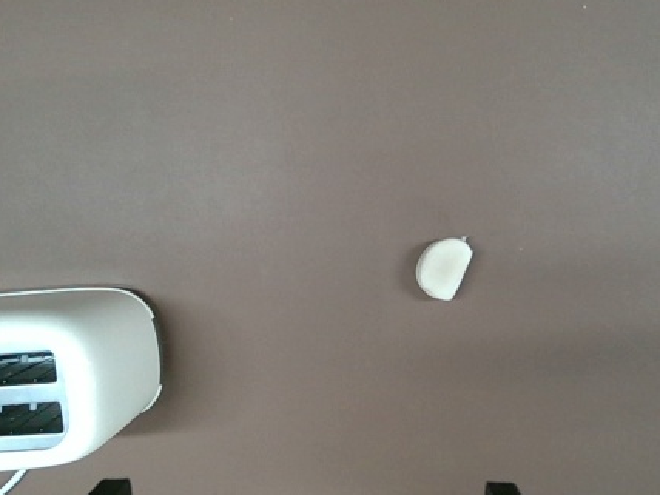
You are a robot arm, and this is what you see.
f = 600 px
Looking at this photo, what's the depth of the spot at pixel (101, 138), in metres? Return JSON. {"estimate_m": 0.615}
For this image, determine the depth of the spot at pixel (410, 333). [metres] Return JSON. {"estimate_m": 0.612}
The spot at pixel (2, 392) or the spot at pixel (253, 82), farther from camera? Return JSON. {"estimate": "spot at pixel (253, 82)"}
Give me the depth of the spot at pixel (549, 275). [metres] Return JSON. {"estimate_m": 0.603}
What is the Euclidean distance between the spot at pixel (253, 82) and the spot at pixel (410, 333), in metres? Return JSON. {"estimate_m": 0.298}
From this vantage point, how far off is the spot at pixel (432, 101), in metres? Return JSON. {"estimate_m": 0.600}
